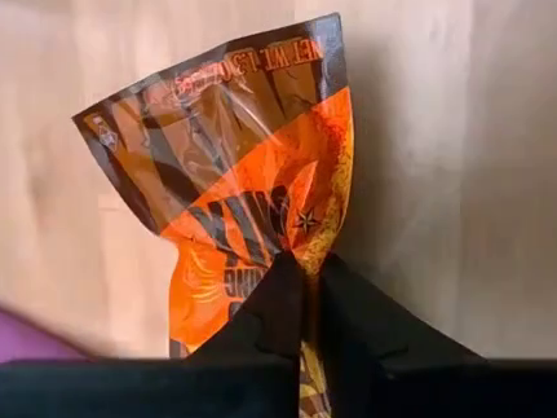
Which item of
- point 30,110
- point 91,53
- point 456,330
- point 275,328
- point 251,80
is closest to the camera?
point 275,328

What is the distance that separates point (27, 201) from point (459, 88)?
190mm

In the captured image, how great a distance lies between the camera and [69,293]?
0.20 meters

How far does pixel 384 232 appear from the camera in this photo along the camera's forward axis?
119 millimetres

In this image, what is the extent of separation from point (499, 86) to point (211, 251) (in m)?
0.08

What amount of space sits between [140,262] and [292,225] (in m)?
0.09

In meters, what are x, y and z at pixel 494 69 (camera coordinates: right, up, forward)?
(0.051, 0.033, 0.099)

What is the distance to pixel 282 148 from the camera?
0.310 feet

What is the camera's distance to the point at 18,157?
0.19 metres

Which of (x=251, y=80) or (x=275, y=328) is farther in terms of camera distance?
(x=251, y=80)

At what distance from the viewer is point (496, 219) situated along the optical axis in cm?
10.5

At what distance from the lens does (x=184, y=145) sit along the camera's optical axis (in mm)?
103

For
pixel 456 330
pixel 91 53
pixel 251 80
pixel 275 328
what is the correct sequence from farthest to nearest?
1. pixel 91 53
2. pixel 456 330
3. pixel 251 80
4. pixel 275 328

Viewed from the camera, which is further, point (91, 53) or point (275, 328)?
point (91, 53)

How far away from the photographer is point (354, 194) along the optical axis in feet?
0.40

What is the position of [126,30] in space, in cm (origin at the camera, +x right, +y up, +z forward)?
(-5.5, 6.4, 14.8)

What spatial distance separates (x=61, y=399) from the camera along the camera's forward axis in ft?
0.11

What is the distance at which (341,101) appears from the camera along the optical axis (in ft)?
0.30

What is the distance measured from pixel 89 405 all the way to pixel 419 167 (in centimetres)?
9.7

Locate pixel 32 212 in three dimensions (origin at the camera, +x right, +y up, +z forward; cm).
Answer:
(-11.7, -0.2, 19.6)

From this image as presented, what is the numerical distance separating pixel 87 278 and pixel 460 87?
167 millimetres

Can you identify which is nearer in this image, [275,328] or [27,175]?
[275,328]

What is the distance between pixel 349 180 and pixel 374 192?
26 millimetres
